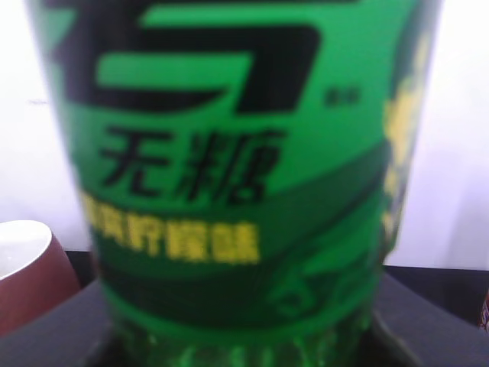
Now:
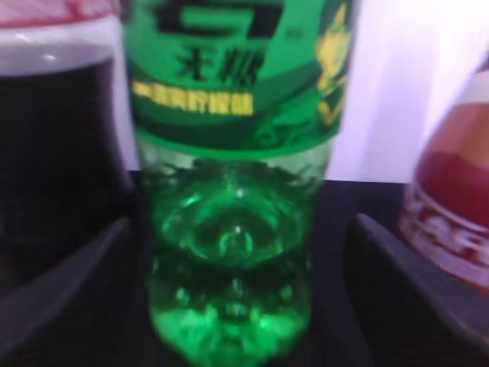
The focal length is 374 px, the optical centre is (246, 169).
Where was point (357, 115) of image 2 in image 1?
[439, 214]
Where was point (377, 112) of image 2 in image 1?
[454, 212]
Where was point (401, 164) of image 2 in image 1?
[476, 246]
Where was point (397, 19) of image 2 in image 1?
[468, 153]
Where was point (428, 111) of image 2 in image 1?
out of view
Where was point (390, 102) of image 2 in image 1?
[465, 205]
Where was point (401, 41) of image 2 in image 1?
[472, 167]
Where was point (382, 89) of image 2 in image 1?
[458, 197]
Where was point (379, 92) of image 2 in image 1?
[456, 199]
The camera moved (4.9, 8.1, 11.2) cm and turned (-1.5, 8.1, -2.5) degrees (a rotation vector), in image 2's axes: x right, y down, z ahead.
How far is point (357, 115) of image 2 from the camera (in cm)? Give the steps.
Same point in image 1: (439, 214)
Lens distortion: small
Without the rotation = (439, 214) rotated by (1.5, -8.1, 2.5) degrees = (374, 208)
Shift in y = 208 − 115 = 93 px
Pixels from centre = 208 − 169 = 39 px
Depth = (focal length × move down − pixels from centre × move ahead) / shift = (374 × 8.1 − 39 × 11.2) / 93 = (3029.4 − 436.8) / 93 = 2592.6 / 93 = 27.9 cm
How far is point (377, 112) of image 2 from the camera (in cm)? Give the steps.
Same point in image 1: (454, 212)
Lens distortion: small
Without the rotation = (454, 212) rotated by (1.5, -8.1, 2.5) degrees = (387, 207)
Shift in y = 207 − 112 = 95 px
Pixels from centre = 207 − 169 = 38 px
Depth = (focal length × move down − pixels from centre × move ahead) / shift = (374 × 8.1 − 38 × 11.2) / 95 = (3029.4 − 425.6) / 95 = 2603.8 / 95 = 27.4 cm
